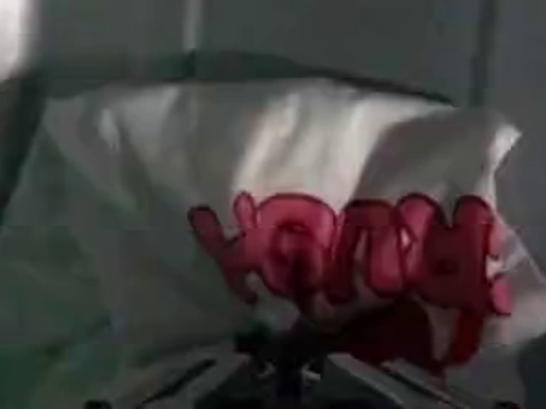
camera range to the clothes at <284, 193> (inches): 6.7
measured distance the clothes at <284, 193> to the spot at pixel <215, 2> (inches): 2.5
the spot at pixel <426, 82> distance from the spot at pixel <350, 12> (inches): 1.3
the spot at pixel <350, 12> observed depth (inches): 7.2
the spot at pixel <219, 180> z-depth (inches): 6.5
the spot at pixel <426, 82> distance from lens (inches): 7.6
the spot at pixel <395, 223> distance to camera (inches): 6.8
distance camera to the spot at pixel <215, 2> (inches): 7.1
